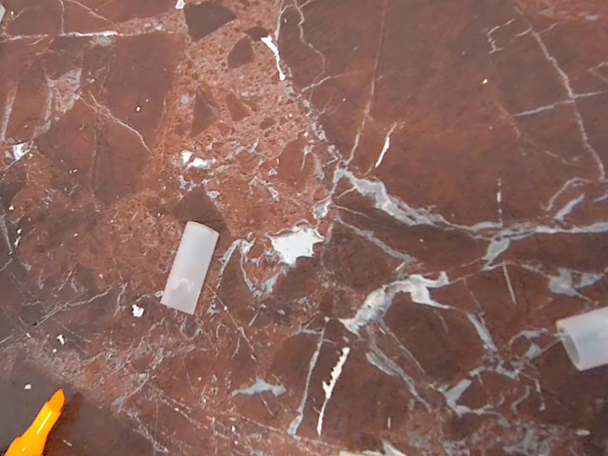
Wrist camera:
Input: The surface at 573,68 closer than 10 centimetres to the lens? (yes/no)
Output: No
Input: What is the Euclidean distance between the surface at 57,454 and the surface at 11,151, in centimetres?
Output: 15.7 centimetres
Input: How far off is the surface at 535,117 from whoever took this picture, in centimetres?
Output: 21.7 centimetres
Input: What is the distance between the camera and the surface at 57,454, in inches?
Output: 8.6 inches
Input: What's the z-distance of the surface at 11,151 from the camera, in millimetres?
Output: 275 millimetres
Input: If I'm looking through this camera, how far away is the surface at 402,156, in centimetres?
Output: 22.4 centimetres
